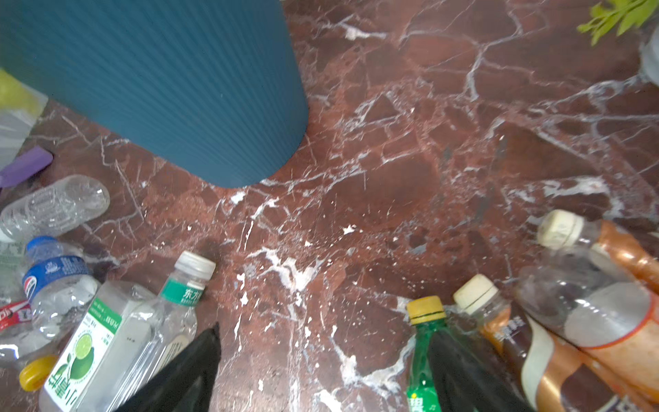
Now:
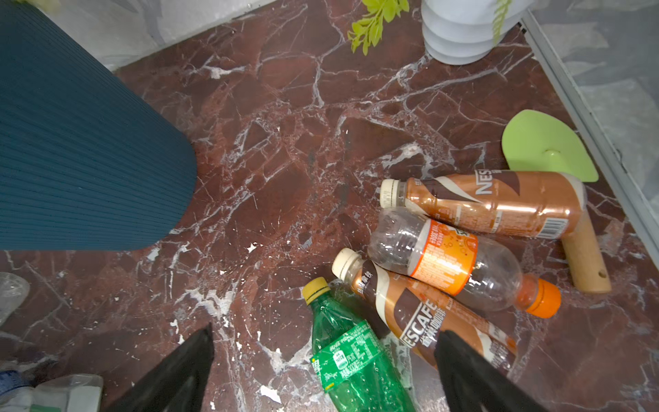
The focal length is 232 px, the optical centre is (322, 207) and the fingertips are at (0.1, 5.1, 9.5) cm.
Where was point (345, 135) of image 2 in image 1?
[498, 140]
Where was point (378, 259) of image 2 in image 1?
[538, 309]
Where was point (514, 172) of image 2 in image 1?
out of view
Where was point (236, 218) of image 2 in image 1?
[338, 191]
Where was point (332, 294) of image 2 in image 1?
[446, 324]
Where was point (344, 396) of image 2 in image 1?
out of view
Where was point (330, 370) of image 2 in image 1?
out of view
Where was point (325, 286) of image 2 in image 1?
[440, 310]
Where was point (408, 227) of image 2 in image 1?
[603, 284]
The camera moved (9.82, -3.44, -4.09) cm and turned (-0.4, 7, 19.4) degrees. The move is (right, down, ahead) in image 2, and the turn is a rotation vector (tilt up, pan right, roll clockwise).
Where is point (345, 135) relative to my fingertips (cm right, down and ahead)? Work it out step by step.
In image 1: (498, 140)
Lens distortion: small
With the camera's turn undone = (498, 140) rotated by (0.4, -7, -19.4) degrees = (429, 97)
Shift in x = 429 − 345 = 84 px
Pixels from centre = 429 − 322 = 107 px
Depth = (focal length × move right − pixels from centre × move ahead) / shift = (232 × 9.82 − 107 × (-4.09)) / 84 = (2278.24 − (-437.63)) / 84 = 2715.87 / 84 = 32.3 cm
Right of the camera ≈ 3.3 cm
Down from the camera ≈ -9.4 cm
From the fingertips = (right, down, depth) − fingertips = (3.3, -9.4, 32.3) − (0.1, 5.1, 9.5) = (3.2, -14.5, 22.8) cm
Between the fingers? no
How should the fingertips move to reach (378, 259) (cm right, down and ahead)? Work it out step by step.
In image 1: (538, 309)
Lens distortion: small
With the camera's turn undone = (538, 309) rotated by (0.4, -7, -19.4) degrees = (508, 232)
Shift in x = 508 − 378 = 130 px
Pixels from centre = 508 − 322 = 186 px
Depth = (focal length × move right − pixels from centre × move ahead) / shift = (232 × 9.82 − 186 × (-4.09)) / 130 = (2278.24 − (-760.74)) / 130 = 3038.98 / 130 = 23.4 cm
Right of the camera ≈ 5.7 cm
Down from the camera ≈ 4.9 cm
From the fingertips = (right, down, depth) − fingertips = (5.7, 4.9, 23.4) − (0.1, 5.1, 9.5) = (5.6, -0.2, 13.9) cm
Between the fingers? no
